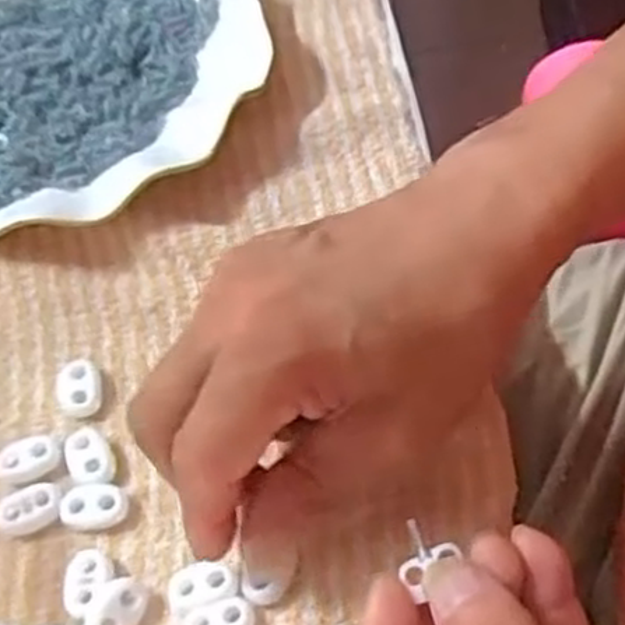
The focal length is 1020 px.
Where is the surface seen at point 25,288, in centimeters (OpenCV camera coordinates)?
(-11.0, -0.9, 40.9)

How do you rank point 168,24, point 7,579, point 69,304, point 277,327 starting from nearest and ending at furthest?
1. point 277,327
2. point 7,579
3. point 69,304
4. point 168,24

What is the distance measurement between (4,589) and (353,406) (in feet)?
0.476

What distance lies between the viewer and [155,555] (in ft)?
1.109

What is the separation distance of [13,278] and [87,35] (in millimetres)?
123

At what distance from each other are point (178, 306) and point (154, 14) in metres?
0.148

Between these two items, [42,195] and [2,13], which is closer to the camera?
[42,195]

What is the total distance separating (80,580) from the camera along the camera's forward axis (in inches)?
13.08

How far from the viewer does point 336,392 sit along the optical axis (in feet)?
0.895

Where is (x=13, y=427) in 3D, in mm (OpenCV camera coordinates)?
(-107, 42, 377)

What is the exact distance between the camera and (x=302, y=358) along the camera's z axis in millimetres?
265

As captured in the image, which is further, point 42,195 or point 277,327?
point 42,195

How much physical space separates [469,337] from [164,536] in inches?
5.16

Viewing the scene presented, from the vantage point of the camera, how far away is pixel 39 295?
407mm

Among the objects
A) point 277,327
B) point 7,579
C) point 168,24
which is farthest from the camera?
point 168,24

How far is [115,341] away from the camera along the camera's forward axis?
391mm

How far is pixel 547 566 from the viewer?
26.9 cm

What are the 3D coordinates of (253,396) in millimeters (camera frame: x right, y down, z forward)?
(-15, 22, 269)

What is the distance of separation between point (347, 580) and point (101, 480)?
0.093 m

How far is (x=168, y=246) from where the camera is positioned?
40.5 cm

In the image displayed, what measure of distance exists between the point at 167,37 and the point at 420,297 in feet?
0.773

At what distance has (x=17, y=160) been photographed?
0.426 meters

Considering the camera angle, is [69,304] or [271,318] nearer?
[271,318]
